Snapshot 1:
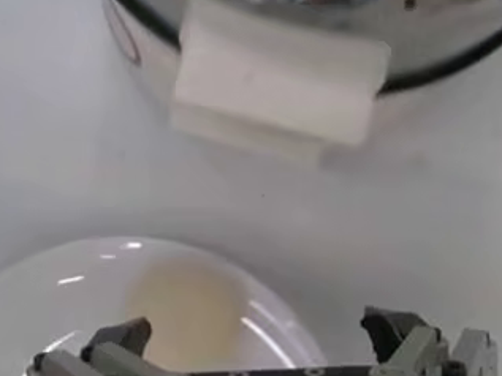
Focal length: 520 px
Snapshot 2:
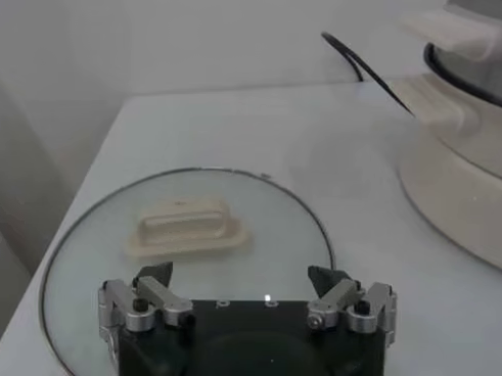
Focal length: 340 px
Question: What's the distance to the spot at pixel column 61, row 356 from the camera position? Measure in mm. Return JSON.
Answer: {"result_mm": 252}

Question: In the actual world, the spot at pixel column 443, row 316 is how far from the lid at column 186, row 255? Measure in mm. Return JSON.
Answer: {"result_mm": 236}

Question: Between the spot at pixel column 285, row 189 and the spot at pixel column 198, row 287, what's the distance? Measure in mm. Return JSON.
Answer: {"result_mm": 169}

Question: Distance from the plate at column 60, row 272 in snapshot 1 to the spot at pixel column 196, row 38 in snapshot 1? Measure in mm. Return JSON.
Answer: {"result_mm": 217}

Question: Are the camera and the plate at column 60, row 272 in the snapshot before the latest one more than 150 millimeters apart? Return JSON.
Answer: {"result": true}

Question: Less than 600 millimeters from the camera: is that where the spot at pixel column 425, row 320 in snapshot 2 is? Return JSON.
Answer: {"result": true}

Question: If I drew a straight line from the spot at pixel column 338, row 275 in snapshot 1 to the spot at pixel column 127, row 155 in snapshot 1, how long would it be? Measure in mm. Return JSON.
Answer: {"result_mm": 185}

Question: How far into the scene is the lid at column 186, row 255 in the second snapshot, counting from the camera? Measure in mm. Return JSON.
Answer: {"result_mm": 336}

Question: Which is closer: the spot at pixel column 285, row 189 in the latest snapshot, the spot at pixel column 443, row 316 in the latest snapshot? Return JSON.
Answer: {"result": "spot at pixel column 443, row 316 in the latest snapshot"}

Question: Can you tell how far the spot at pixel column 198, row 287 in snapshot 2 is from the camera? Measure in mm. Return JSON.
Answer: {"result_mm": 311}

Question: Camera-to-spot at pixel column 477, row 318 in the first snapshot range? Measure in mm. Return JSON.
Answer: {"result_mm": 407}

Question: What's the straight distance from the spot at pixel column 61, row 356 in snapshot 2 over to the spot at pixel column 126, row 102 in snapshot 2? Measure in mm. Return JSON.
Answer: {"result_mm": 481}

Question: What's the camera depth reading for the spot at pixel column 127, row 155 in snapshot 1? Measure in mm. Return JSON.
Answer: {"result_mm": 397}

